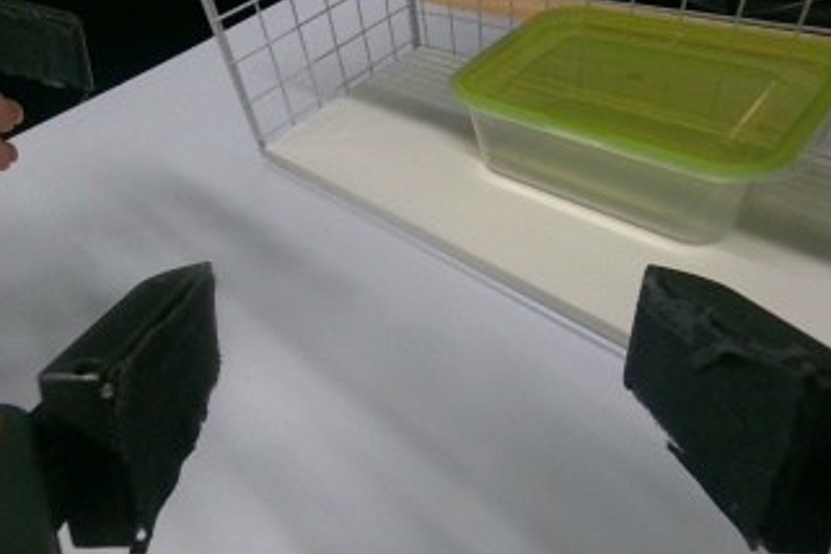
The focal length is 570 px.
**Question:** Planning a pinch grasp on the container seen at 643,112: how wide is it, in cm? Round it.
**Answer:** roughly 14 centimetres

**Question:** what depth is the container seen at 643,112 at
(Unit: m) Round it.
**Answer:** roughly 0.31 metres

